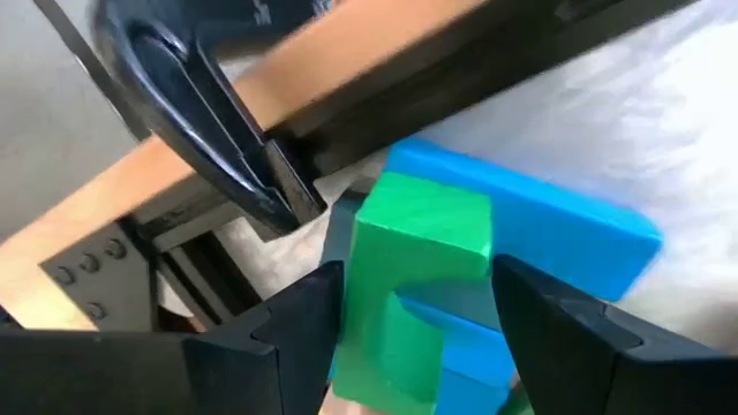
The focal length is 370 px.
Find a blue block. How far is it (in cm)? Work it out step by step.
Pixel: (585, 240)
Edge pixels: (507, 253), (532, 178)
Span in pixels = √((532 - 507)² + (253 - 178)²) = 79 px
Actual span ≈ 2.2 cm
Depth = focal length × actual span / span in pixels = 370 × 2.2 / 79 = 10.3 cm
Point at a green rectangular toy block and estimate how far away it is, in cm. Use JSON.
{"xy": [423, 219], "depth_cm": 8.9}
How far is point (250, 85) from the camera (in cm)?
10.1
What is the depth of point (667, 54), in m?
0.086
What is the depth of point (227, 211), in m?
0.121
